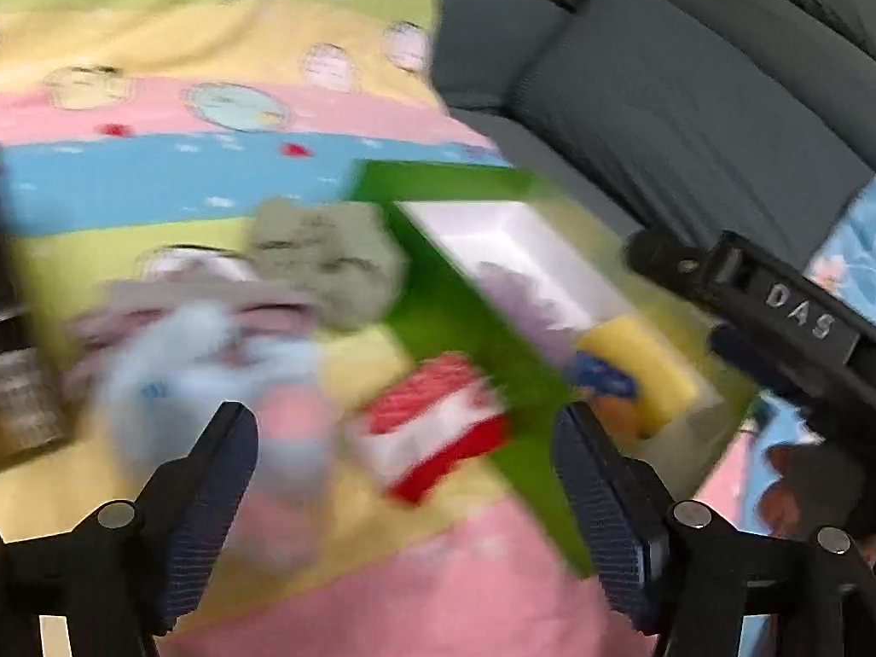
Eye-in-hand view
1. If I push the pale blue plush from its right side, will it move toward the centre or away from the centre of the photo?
Away from the centre
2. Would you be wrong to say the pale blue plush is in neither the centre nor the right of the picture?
No
